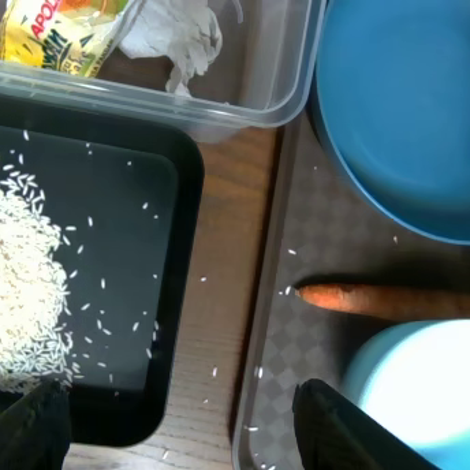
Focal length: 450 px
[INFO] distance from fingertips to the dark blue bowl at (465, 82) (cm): 33.3
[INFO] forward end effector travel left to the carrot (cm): 17.4
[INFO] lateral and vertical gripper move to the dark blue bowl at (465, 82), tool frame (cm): 20.3 to the right, then 3.9 up
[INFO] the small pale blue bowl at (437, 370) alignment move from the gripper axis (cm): 16.2 to the right, then 11.8 down
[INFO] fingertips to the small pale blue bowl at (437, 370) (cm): 24.5
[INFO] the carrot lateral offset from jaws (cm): 13.8 to the right
